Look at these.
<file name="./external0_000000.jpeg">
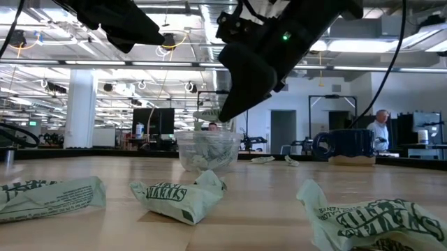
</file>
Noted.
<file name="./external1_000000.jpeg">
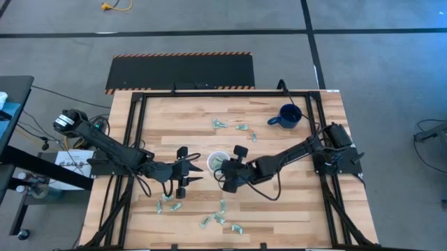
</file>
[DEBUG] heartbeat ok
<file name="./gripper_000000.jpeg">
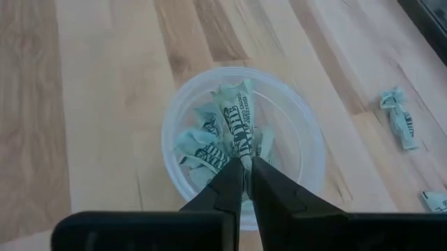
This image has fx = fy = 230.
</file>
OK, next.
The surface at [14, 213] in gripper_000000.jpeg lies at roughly 14.0 centimeters from the camera.
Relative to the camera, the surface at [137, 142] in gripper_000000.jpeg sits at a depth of 17.7 centimeters.
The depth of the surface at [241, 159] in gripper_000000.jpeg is 11.1 centimeters.
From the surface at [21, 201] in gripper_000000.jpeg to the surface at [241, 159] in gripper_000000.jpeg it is 14.4 centimeters.
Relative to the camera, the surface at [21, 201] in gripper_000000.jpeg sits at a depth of 14.3 centimeters.
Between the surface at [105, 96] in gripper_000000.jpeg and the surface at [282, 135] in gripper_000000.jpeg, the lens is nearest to the surface at [105, 96] in gripper_000000.jpeg.
